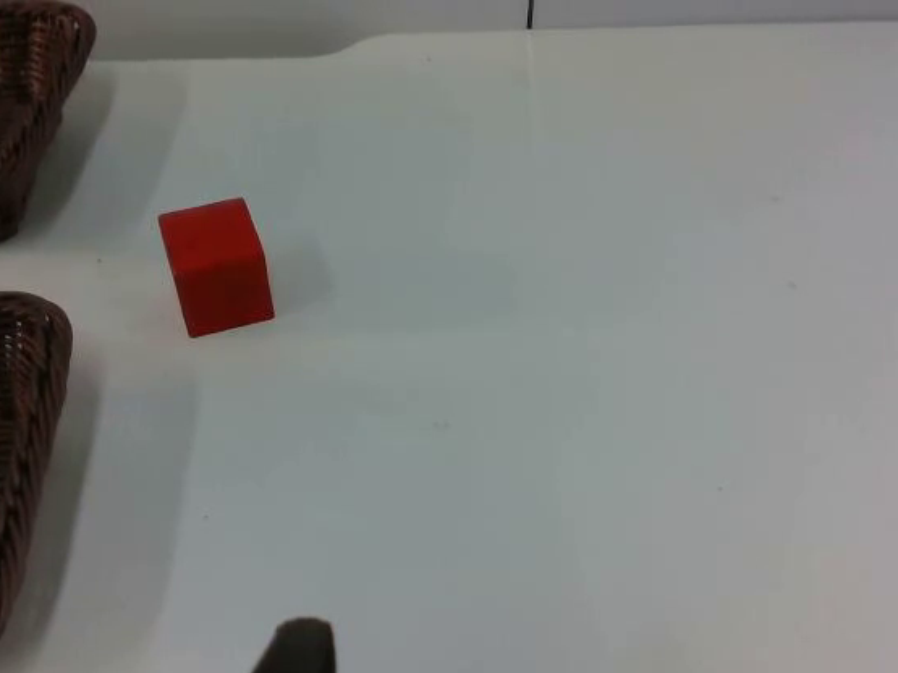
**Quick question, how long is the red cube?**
6.8 cm.

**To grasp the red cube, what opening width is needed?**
4.7 cm.

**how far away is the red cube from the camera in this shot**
51.6 cm.

